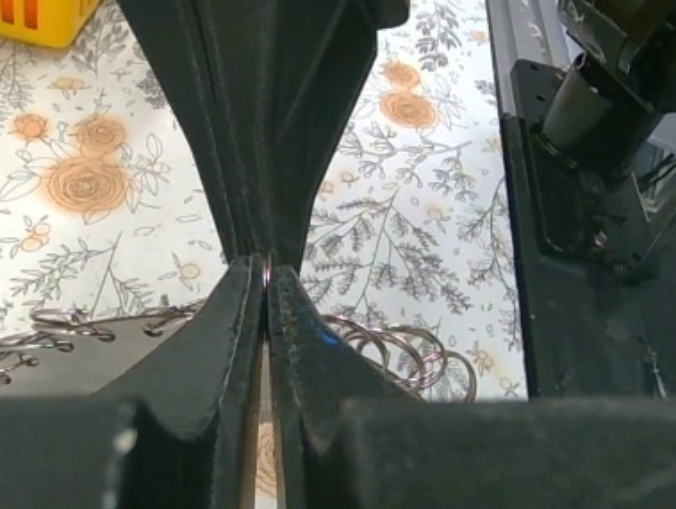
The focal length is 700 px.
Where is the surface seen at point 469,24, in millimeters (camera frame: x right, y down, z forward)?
(108, -189, 570)

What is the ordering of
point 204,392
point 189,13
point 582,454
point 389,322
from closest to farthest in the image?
point 582,454
point 204,392
point 189,13
point 389,322

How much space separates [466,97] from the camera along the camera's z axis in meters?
0.50

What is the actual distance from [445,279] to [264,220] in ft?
0.75

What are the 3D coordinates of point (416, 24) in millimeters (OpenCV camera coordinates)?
(62, -183, 550)

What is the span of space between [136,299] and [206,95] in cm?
18.8

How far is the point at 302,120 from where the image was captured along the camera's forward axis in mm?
173

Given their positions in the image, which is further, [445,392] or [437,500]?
[445,392]

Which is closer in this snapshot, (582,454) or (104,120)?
(582,454)

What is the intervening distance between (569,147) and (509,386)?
181mm

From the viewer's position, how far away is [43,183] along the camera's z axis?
350 mm

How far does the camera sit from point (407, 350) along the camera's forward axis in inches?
13.36

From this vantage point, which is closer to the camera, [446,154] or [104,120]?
[104,120]

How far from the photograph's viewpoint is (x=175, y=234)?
349mm

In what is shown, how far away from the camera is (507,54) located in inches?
21.72

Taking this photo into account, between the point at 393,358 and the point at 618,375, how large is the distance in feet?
0.38

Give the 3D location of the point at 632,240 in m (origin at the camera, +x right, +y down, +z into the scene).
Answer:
(0.170, -0.009, 0.424)

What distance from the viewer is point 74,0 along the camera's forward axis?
39.3cm

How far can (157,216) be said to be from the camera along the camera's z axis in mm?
354

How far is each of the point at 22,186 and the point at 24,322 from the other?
84 millimetres

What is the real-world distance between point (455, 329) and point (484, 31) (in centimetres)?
31.0

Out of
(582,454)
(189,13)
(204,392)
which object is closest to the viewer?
(582,454)

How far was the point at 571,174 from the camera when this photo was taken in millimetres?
452
